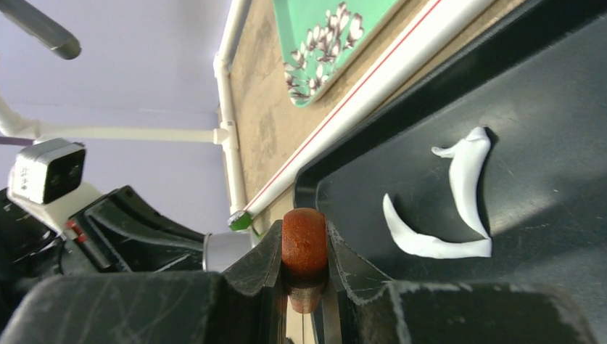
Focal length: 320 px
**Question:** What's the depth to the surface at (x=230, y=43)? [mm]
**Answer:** 676 mm

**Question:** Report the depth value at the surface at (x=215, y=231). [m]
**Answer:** 0.845 m

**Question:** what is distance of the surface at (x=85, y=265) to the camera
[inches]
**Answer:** 10.2 in

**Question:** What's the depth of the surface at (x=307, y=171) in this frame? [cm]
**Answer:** 34.6 cm

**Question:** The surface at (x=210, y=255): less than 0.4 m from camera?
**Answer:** yes

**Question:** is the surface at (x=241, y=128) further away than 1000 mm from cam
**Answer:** no

